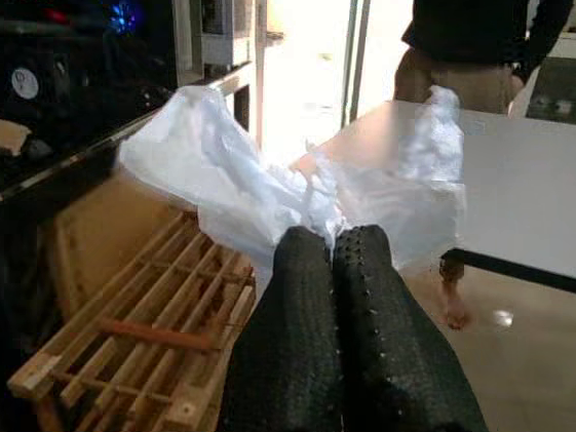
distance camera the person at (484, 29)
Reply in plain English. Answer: Approximately 93.2 cm.
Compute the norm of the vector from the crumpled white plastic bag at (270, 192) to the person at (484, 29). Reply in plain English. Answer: About 103.2 cm, straight-line.
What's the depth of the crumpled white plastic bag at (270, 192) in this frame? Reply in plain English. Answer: The crumpled white plastic bag at (270, 192) sits about 11.2 cm away.
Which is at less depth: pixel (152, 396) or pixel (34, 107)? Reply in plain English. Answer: I'd say pixel (152, 396).
